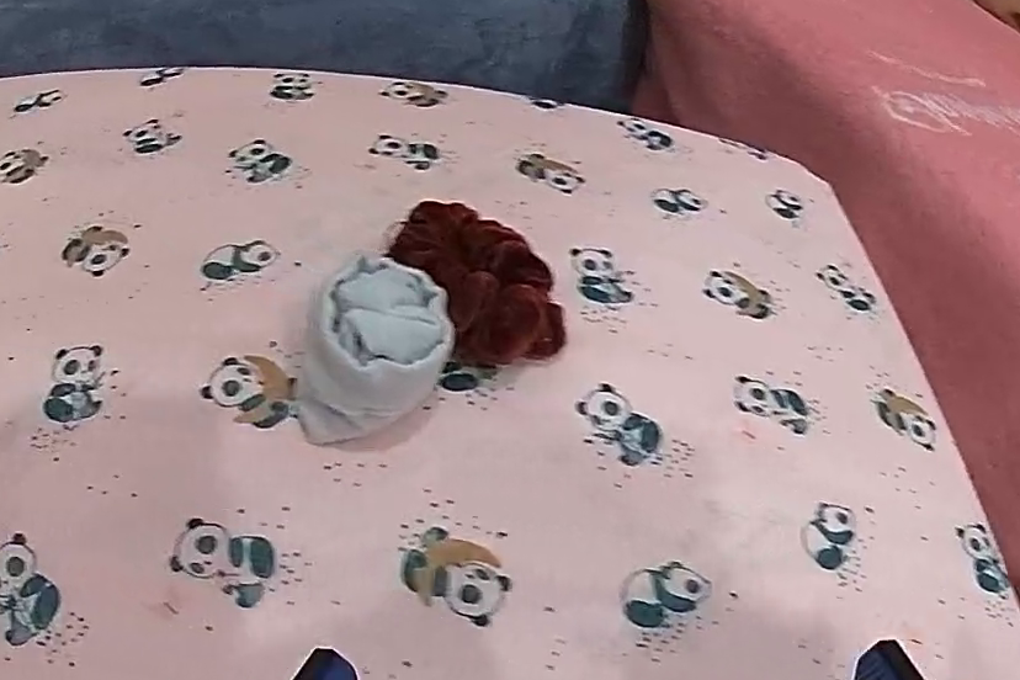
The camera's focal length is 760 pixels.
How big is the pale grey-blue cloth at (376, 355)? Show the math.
True size ≈ 5.7 cm
Endpoints: (361, 436), (394, 263)
Size in the image = √((394 − 361)² + (436 − 263)²) = 176 px
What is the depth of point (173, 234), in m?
0.277
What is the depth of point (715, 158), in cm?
43.1
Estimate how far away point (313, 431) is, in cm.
24.2
